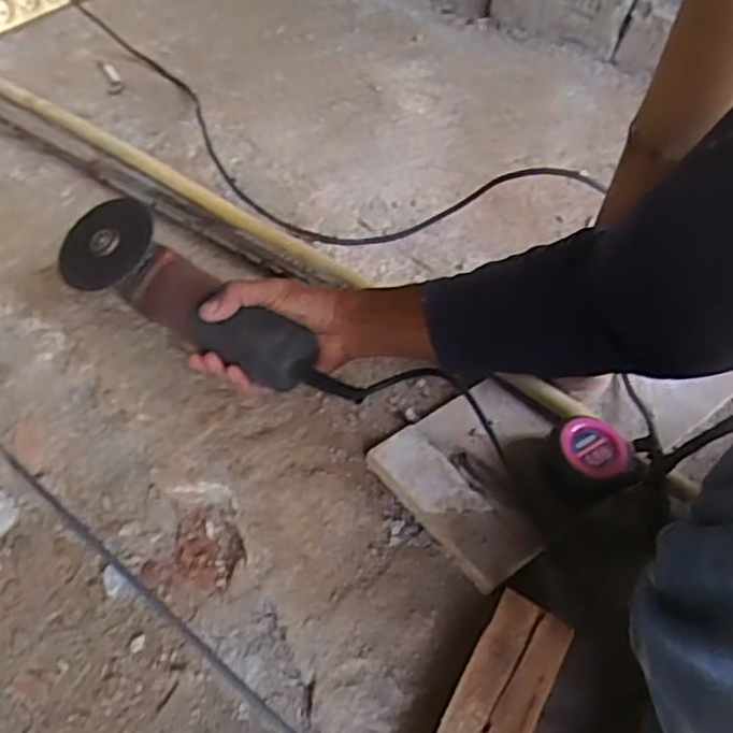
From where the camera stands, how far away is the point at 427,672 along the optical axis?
1.790 ft

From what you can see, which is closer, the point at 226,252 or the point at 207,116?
the point at 226,252

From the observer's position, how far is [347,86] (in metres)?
1.024

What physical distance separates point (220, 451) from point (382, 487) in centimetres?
14.3

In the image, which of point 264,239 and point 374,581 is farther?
point 264,239

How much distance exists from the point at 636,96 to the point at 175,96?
635mm

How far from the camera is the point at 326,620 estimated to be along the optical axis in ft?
1.859

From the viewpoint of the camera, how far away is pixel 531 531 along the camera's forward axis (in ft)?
1.974

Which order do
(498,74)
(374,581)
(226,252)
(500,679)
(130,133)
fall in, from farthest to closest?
1. (498,74)
2. (130,133)
3. (226,252)
4. (374,581)
5. (500,679)

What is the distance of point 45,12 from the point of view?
1048 mm

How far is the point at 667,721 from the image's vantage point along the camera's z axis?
0.231m

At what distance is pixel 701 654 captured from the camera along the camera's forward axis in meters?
0.205

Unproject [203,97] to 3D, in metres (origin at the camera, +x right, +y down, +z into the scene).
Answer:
(-0.218, -0.361, 0.990)

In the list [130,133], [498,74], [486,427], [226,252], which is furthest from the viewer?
[498,74]

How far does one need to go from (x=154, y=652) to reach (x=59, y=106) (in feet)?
2.245

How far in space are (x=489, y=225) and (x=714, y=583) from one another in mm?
685

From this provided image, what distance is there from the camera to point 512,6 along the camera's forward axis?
3.549ft

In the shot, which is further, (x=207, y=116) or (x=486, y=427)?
(x=207, y=116)

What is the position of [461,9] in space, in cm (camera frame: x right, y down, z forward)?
(14.6, -54.8, 113.3)

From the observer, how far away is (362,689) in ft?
1.768

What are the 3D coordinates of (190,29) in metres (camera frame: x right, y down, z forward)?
(-0.260, -0.498, 1.091)

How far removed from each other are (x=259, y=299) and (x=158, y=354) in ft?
0.469

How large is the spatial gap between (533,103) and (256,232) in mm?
447
